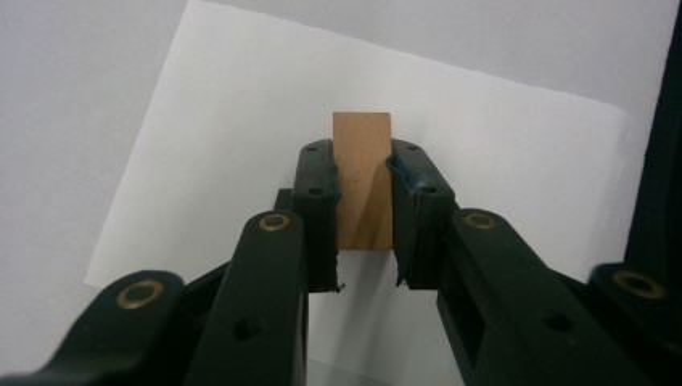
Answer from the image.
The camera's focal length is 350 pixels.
Query: What distance is the spot at pixel (x=69, y=110) from the camera at?
1: 5.5 cm
2: 24.5 cm
3: 51.6 cm
4: 11.6 cm
Result: 4
Query: I want to know how far the spot at pixel (x=66, y=158) is from the camera.
1: 22.1 cm
2: 3.1 cm
3: 6.0 cm
4: 11.5 cm
Result: 4
Query: Give me the range from the camera to the spot at pixel (x=475, y=74).
1: 20.4 cm
2: 11.4 cm
3: 6.4 cm
Result: 2
Query: Which is at a greater distance from the camera, the spot at pixel (x=534, y=211) or the spot at pixel (x=332, y=287)?
1: the spot at pixel (x=332, y=287)
2: the spot at pixel (x=534, y=211)
Result: 2
